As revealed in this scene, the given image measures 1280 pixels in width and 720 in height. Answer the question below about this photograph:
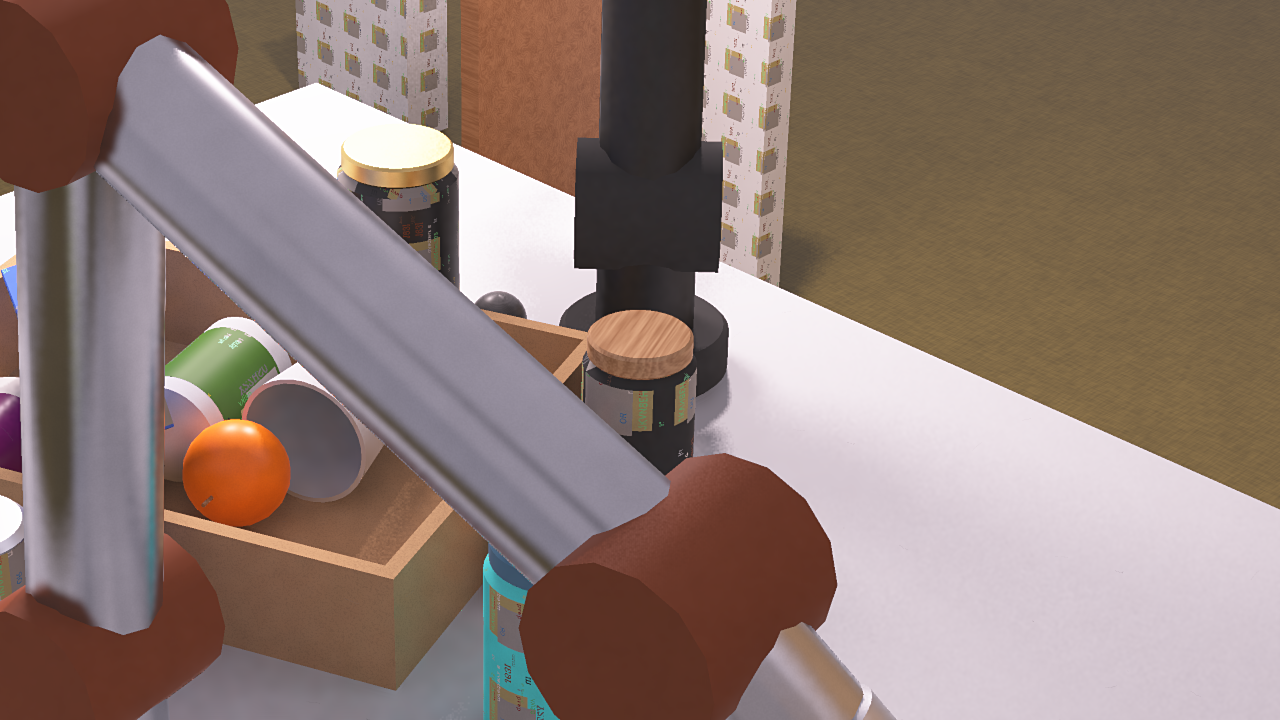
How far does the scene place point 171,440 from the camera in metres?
1.58

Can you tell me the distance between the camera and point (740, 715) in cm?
95.8

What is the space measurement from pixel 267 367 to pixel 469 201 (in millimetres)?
375

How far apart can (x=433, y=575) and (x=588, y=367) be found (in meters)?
0.18

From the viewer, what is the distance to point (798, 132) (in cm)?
407.4

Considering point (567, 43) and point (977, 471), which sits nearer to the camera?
point (977, 471)

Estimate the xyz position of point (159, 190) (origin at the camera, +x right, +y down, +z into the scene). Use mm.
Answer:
(-194, -68, 1044)

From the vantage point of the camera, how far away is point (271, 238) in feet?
3.35

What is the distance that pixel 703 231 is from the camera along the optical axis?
1669 mm

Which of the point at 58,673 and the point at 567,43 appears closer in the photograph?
the point at 58,673

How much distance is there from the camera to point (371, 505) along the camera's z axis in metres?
1.60

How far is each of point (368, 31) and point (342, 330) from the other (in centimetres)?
301.3

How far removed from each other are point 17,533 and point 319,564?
0.17 m

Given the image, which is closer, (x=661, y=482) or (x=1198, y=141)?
(x=661, y=482)

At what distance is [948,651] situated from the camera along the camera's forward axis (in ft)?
4.89

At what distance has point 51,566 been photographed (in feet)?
3.94

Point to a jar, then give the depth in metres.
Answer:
[644, 383], 1.554 metres

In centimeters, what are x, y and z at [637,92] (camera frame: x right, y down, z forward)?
(-0.2, -17.0, 164.7)
